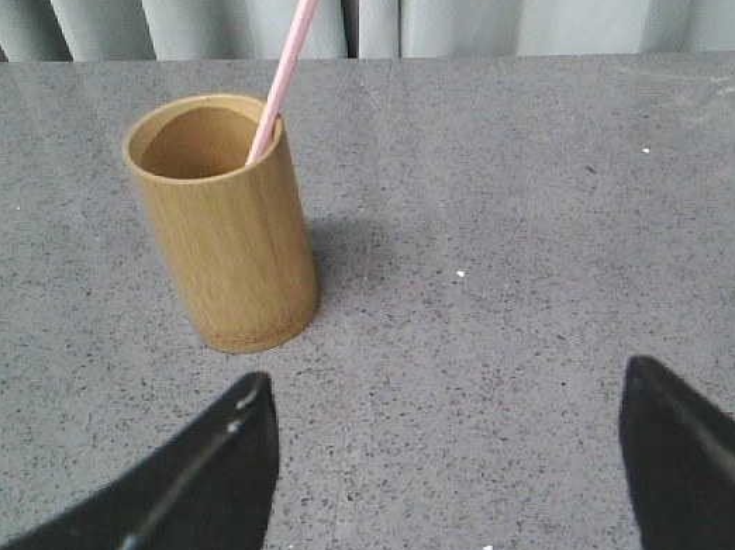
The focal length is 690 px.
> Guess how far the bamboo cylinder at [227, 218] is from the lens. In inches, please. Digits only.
13.3
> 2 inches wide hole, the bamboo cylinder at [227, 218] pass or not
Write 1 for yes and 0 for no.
0
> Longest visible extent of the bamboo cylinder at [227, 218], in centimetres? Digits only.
14.9
